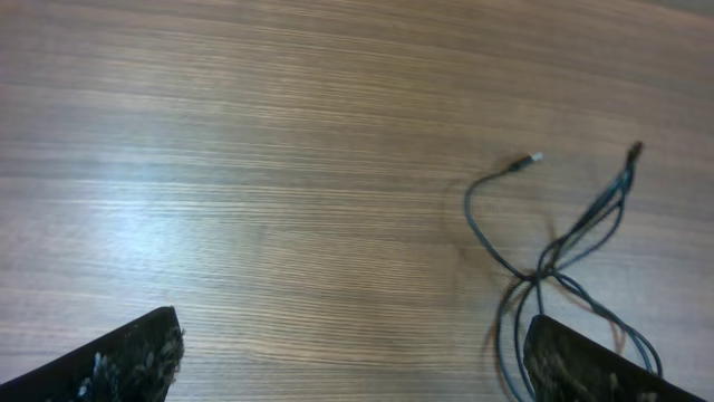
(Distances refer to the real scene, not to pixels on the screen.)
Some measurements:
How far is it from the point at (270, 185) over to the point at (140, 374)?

0.220 metres or so.

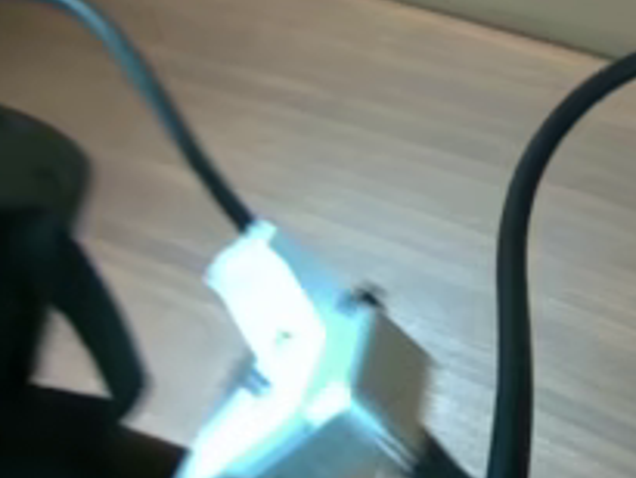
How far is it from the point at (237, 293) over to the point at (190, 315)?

0.424 metres or so.

